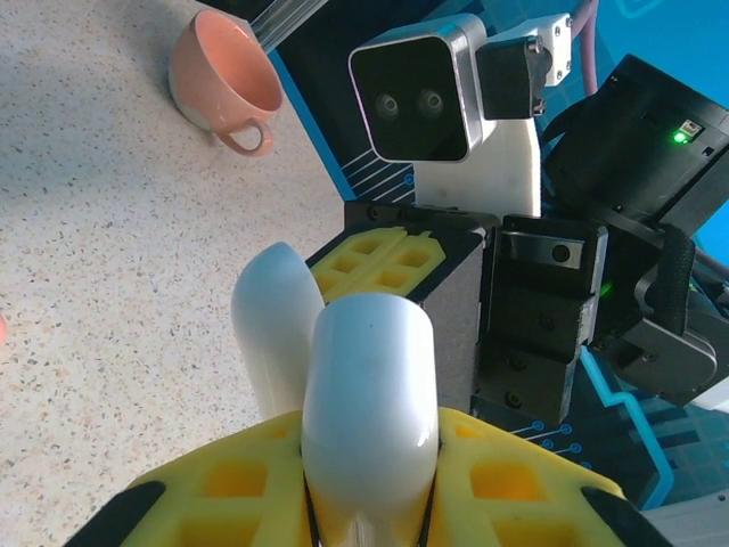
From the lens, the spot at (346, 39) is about 0.694 m away.
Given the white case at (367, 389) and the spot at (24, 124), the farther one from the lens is the spot at (24, 124).
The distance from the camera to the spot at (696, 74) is 0.544 m.
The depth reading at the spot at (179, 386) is 0.334 m.
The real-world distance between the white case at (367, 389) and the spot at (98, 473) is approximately 0.282 m.
